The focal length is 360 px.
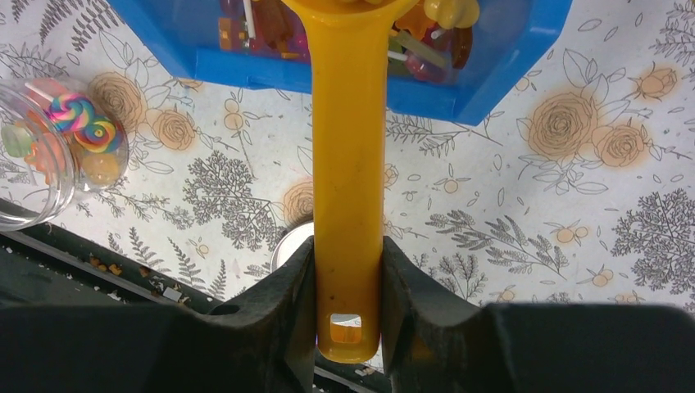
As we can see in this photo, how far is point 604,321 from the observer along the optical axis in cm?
3.3

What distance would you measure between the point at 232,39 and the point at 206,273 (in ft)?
0.59

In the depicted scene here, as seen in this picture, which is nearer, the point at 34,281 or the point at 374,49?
the point at 374,49

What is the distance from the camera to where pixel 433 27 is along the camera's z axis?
16.4 cm

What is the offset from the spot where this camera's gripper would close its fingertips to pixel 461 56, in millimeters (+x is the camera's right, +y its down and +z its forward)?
(51, -83, 10)

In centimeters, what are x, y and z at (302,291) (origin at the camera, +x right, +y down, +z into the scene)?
(-1.2, 2.4, 9.2)

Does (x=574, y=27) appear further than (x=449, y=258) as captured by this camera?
No

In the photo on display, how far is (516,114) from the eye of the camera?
221 mm

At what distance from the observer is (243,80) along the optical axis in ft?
0.56

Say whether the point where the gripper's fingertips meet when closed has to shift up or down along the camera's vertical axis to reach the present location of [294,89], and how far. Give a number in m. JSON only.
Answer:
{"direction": "up", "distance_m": 0.074}

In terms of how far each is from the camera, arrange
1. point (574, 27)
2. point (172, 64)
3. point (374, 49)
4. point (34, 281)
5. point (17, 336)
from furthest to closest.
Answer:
point (34, 281) > point (574, 27) > point (172, 64) > point (374, 49) > point (17, 336)

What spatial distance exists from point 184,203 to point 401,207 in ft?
0.51

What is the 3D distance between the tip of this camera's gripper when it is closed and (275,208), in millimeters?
118

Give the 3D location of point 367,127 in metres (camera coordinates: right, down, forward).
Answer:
(0.005, -0.021, 0.103)

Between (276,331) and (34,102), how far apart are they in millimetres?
250

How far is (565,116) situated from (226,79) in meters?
0.20

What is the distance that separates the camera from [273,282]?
9.3 centimetres

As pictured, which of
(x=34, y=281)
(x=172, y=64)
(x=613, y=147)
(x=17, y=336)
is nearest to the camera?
(x=17, y=336)

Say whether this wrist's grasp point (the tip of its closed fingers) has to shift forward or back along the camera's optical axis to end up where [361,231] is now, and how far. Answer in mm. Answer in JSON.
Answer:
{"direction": "back", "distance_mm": 40}

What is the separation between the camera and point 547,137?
0.737 feet

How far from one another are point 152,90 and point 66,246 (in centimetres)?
17.1

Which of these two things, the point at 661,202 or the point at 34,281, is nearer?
the point at 661,202

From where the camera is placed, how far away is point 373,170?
10.6 centimetres

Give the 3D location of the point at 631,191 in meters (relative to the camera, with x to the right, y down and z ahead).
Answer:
(0.187, -0.006, 0.233)

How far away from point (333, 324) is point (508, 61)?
106 millimetres

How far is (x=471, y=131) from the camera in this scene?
227 mm

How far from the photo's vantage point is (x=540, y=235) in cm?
24.8
